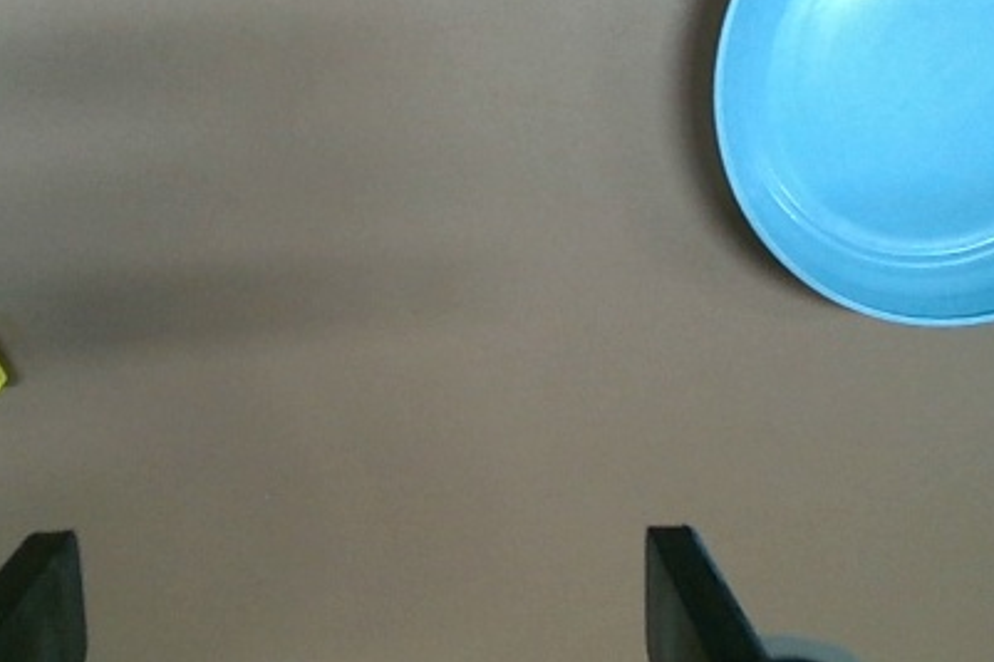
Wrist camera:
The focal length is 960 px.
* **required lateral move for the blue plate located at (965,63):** right
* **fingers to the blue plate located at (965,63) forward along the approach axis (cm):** 21.8
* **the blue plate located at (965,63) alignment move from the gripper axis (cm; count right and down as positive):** [22.3, -8.5]
